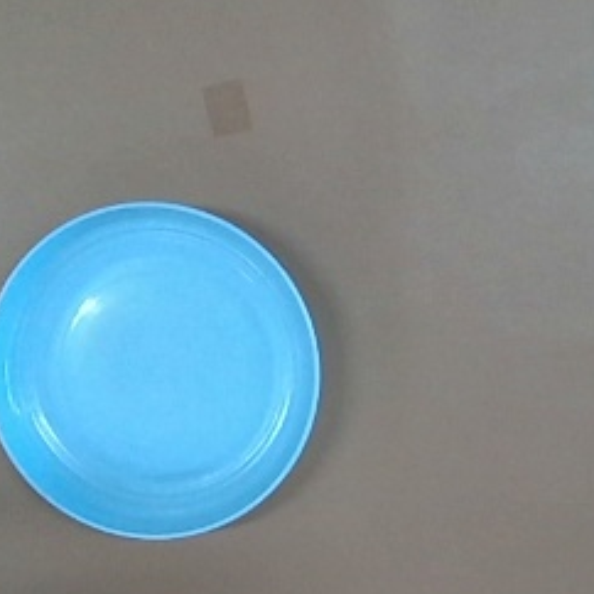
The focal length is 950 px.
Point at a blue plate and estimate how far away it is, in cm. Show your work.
Position in the image: (150, 342)
Edges: (31, 250), (271, 489)
Size in the image = √((271 - 31)² + (489 - 250)²) = 339 px
Physical size ≈ 19.7 cm
Depth = focal length × physical size / size in the image = 950 × 19.7 / 339 = 55.2 cm
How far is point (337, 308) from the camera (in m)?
0.57
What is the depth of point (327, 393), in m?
0.58
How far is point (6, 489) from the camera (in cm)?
59.3
